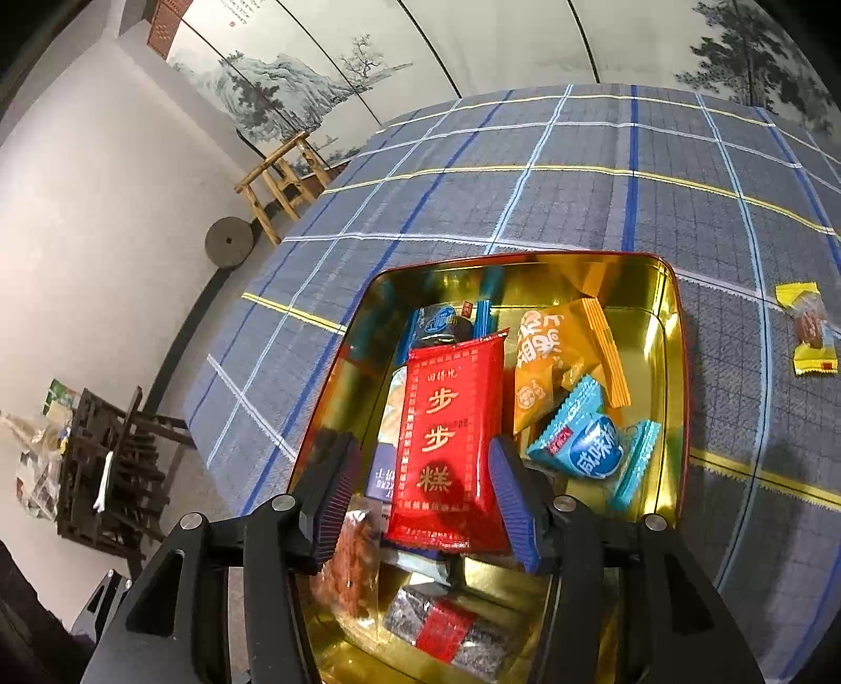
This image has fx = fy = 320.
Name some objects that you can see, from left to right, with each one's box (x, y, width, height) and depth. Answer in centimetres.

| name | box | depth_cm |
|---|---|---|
| clear packet of nuts | [311, 496, 69, 133] | 13.6 |
| red snack packet | [385, 331, 124, 222] | 13.3 |
| dark blue snack packet | [411, 303, 62, 46] | 19.7 |
| orange snack packet | [514, 297, 116, 137] | 13.6 |
| light blue candy packet | [526, 376, 96, 103] | 12.1 |

